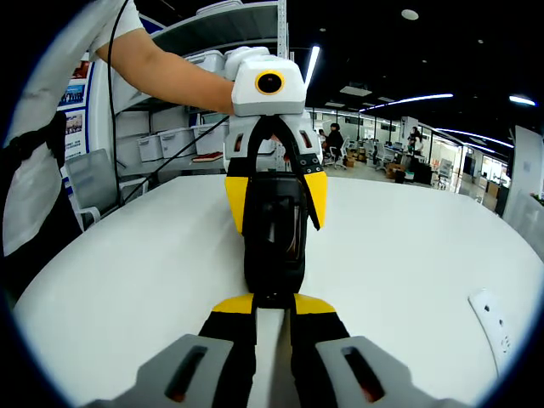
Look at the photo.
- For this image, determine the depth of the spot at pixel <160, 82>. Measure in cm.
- roughly 18.8 centimeters
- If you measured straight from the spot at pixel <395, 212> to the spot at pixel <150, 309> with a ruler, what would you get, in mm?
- roughly 368 millimeters
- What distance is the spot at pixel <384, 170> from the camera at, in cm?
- roughly 436.9 centimeters
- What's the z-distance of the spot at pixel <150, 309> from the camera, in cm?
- roughly 10.2 centimeters
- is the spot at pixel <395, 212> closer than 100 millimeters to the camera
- no
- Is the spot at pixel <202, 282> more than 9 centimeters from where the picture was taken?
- yes
